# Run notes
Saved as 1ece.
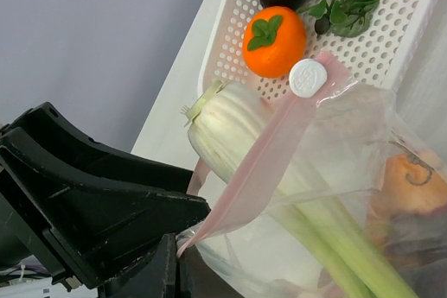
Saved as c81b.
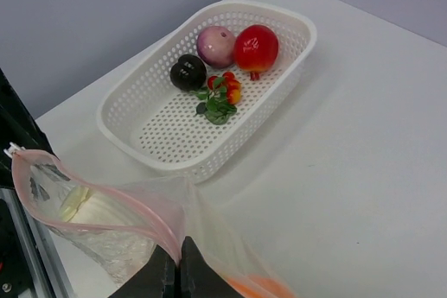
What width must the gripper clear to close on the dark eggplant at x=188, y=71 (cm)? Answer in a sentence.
It measures about 6.5cm.
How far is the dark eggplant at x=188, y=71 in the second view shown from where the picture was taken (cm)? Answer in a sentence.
I'd say 59.6cm.
